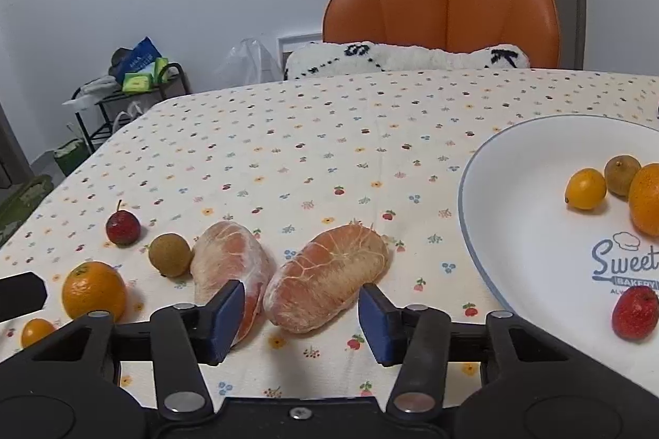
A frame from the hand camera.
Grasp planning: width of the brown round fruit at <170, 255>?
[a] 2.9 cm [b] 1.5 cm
[a]
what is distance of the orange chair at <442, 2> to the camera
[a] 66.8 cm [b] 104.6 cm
[a]
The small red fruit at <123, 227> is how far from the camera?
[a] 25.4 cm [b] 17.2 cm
[a]
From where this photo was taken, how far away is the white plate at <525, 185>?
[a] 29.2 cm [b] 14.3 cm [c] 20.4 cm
[c]
